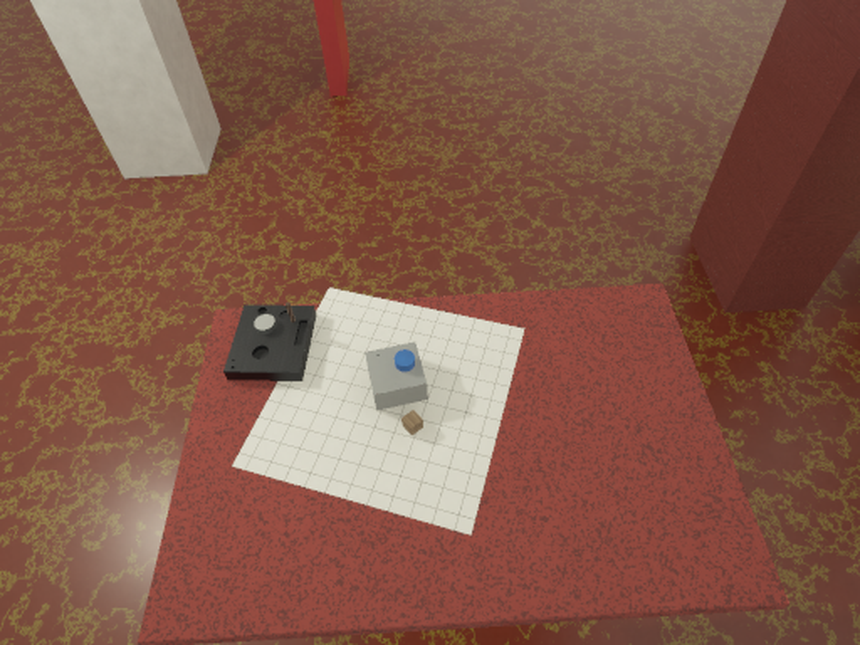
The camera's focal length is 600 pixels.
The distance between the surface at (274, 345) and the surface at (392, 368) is 9 in.
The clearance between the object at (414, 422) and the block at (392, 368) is 1 in.
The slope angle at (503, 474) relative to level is 0 deg.
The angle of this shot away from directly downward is 39 deg.
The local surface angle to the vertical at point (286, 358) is 90 deg.
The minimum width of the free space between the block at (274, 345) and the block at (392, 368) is 5 in.
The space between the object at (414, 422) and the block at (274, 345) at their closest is 8 in.
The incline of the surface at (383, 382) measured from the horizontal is 1 deg.
